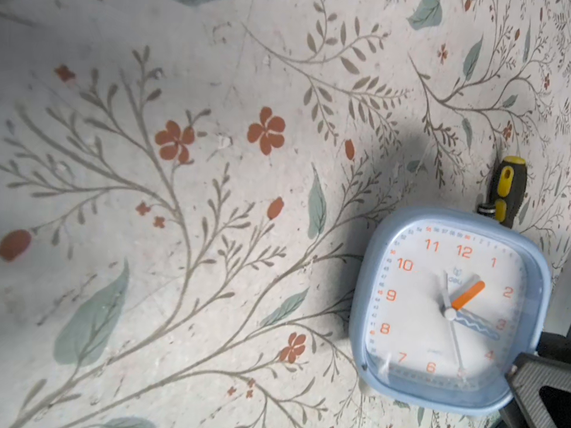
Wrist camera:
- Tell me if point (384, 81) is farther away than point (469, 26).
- no
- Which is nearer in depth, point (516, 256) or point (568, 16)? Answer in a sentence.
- Point (516, 256) is in front.
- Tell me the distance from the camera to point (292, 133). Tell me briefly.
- Approximately 166 mm.
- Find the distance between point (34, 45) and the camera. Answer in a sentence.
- The depth is 114 mm.
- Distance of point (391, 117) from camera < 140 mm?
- no
